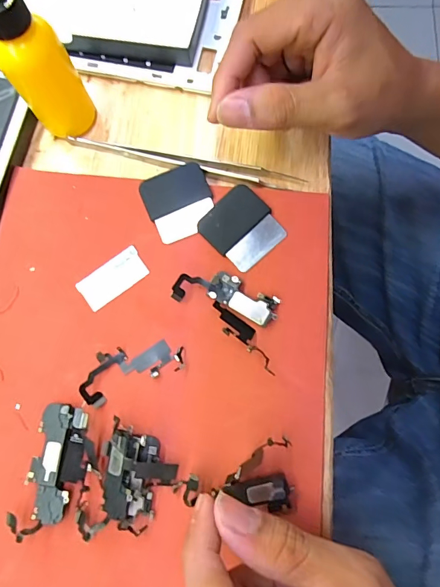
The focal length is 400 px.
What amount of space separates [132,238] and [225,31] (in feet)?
0.523

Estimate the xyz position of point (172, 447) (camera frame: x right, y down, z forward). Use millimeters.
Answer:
(-25, 79, 216)

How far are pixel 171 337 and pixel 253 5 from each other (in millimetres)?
239

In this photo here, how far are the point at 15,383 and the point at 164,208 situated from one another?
127 mm

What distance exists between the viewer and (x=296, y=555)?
0.165 m

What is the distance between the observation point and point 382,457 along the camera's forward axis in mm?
411

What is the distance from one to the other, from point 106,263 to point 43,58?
0.112 meters

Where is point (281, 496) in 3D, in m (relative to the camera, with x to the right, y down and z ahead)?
(0.029, 0.097, 0.205)

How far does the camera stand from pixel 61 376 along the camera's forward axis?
22.2 centimetres

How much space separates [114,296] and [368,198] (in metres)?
0.292

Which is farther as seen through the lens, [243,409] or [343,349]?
[343,349]

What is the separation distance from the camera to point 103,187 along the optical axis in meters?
0.242

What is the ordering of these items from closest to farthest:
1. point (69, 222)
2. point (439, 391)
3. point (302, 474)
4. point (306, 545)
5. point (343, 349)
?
point (306, 545) < point (302, 474) < point (69, 222) < point (439, 391) < point (343, 349)

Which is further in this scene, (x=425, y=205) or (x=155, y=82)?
(x=425, y=205)

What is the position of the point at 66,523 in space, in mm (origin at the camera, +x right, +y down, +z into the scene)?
(-76, 113, 208)

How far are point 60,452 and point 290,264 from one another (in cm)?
15.7

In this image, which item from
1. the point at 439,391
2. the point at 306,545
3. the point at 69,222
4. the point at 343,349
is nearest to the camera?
the point at 306,545

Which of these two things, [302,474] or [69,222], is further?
[69,222]

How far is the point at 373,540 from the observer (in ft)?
1.076

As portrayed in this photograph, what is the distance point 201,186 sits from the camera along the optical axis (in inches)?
9.39

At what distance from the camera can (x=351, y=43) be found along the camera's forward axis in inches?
7.56

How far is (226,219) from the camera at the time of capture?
23.4cm

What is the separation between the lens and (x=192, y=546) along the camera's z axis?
162mm
